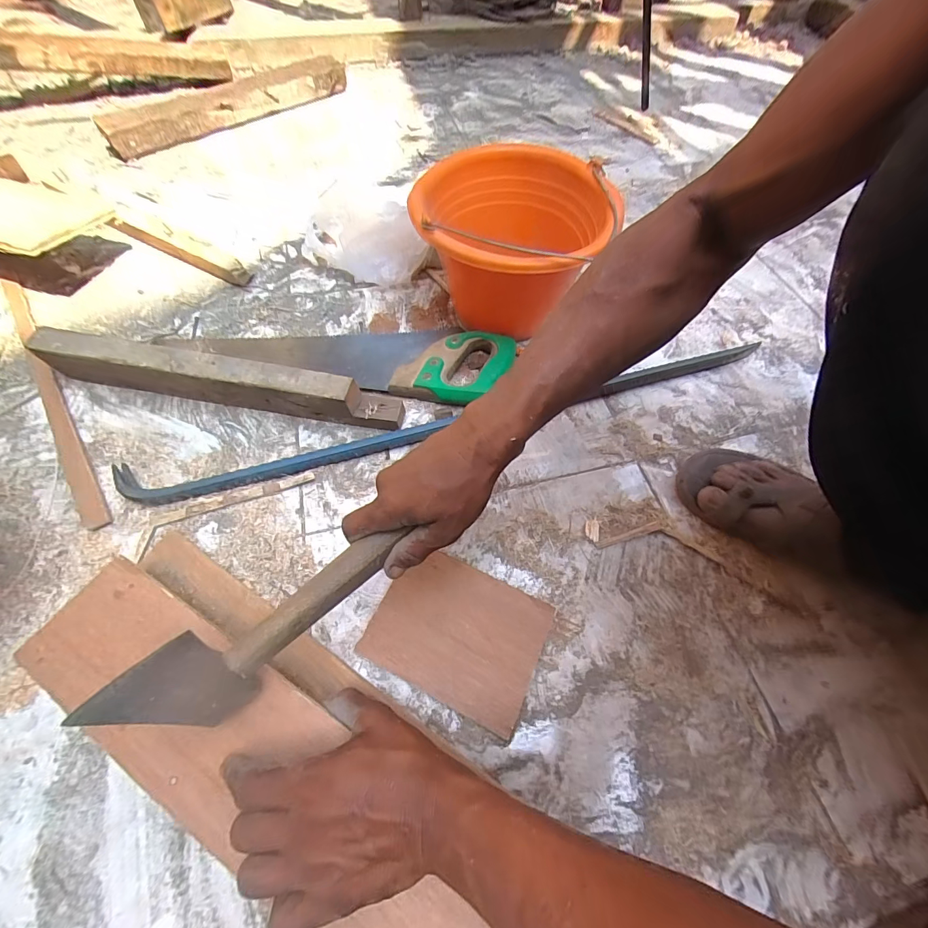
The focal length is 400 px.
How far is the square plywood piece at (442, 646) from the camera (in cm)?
38.5
